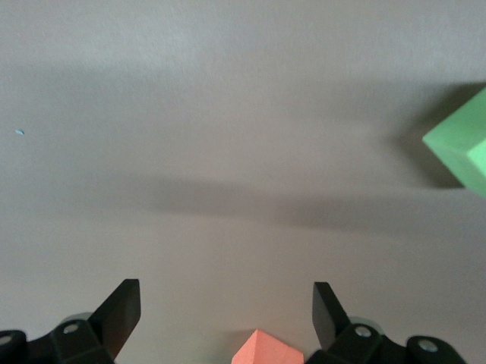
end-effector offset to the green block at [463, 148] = right by 14.8 centimeters, up by 8.4 centimeters, forward by 2.7 centimeters
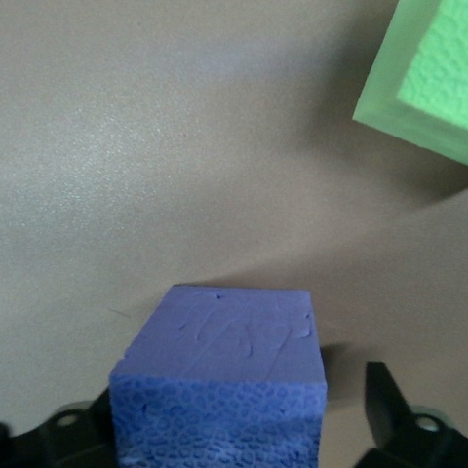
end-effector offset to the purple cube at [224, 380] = left by 0.5 centimeters, up by 3.0 centimeters, back by 6.2 centimeters
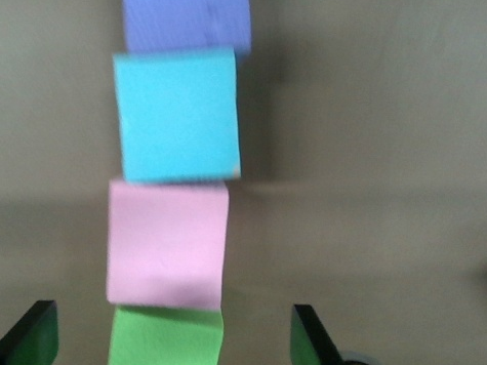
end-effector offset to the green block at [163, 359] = left by 0.9 centimeters, down by 3.9 centimeters, forward by 4.1 centimeters
